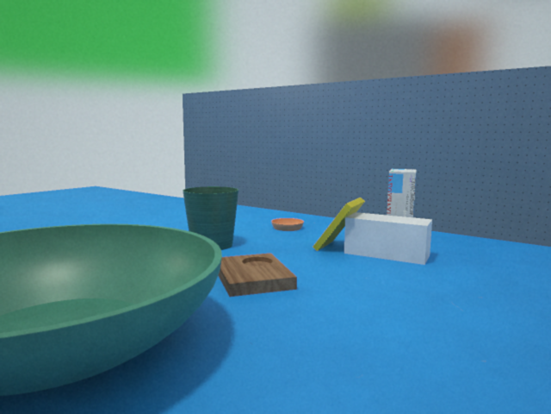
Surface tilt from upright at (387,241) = 0 deg
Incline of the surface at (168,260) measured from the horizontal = 50 deg
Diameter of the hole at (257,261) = 3.2 centimetres
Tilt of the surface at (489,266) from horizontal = 0 deg
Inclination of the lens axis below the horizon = 10 deg
